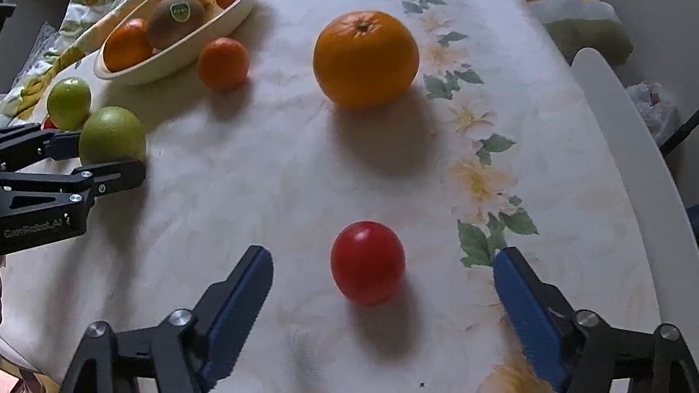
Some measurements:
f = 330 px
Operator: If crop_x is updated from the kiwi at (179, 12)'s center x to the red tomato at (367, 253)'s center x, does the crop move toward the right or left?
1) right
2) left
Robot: 1
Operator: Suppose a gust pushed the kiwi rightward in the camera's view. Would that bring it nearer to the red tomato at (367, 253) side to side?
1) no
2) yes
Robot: 2
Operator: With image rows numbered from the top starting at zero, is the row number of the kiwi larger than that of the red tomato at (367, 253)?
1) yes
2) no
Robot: 2
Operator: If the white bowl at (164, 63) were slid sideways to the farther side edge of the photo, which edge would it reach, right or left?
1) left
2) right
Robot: 2
